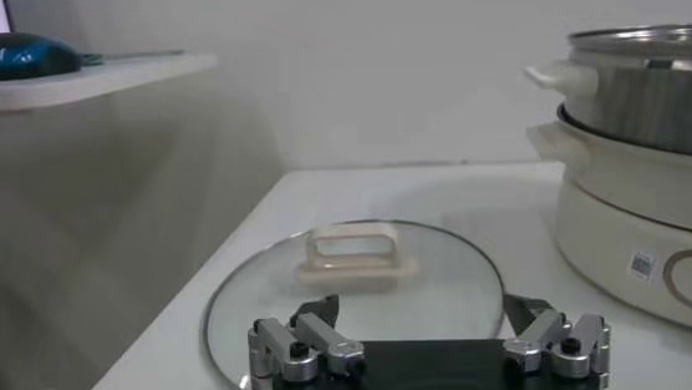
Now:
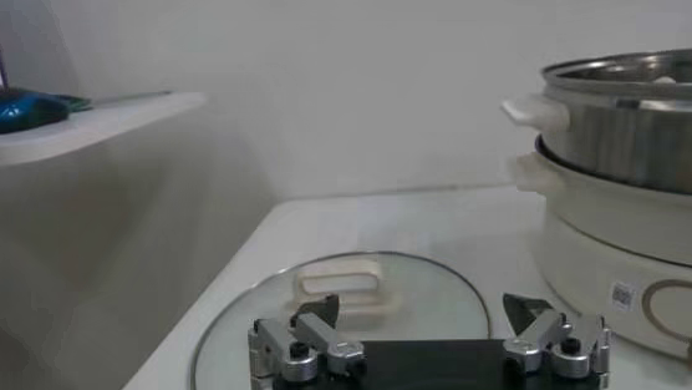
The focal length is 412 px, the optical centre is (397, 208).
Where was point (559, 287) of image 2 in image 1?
[576, 258]
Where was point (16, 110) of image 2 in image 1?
[29, 56]
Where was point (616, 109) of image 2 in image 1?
[647, 70]
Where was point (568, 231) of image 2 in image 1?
[588, 200]
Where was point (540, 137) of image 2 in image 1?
[563, 106]
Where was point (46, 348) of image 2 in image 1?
[55, 308]
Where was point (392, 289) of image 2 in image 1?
[408, 254]
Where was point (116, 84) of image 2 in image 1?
[126, 43]
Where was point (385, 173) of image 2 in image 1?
[396, 144]
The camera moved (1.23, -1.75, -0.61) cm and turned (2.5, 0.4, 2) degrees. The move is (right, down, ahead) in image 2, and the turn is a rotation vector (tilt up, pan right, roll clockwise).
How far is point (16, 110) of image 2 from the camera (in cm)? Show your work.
Same point in image 1: (29, 56)
Lens distortion: small
Without the rotation = (29, 56) rotated by (-2.5, -0.4, -2) degrees = (24, 88)
Shift in y = 88 − 110 = -22 px
Pixels from centre = 88 − 208 = -120 px
Depth = (focal length × move down − pixels from centre × move ahead) / shift = (412 × (-1.75) − (-120) × (-0.61)) / (-22) = (-721 − 73.2) / (-22) = -794.2 / (-22) = 36.1 cm
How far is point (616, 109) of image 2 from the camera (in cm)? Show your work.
Same point in image 1: (647, 70)
Lens distortion: small
Without the rotation = (647, 70) rotated by (-2.5, -0.4, -2) degrees = (635, 82)
Shift in y = 82 − 109 = -27 px
Pixels from centre = 82 − 208 = -126 px
Depth = (focal length × move down − pixels from centre × move ahead) / shift = (412 × (-1.75) − (-126) × (-0.61)) / (-27) = (-721 − 76.86) / (-27) = -797.86 / (-27) = 29.6 cm
